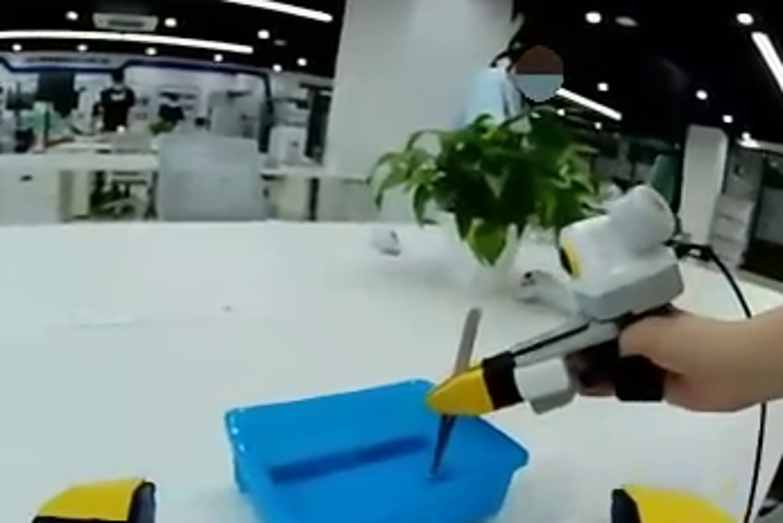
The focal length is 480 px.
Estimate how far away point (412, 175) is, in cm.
82.3
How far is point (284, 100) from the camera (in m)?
4.92
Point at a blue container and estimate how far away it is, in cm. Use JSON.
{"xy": [340, 485], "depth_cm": 30.5}
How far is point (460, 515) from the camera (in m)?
0.27
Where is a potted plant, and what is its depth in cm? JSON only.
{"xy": [510, 177], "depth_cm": 74.0}
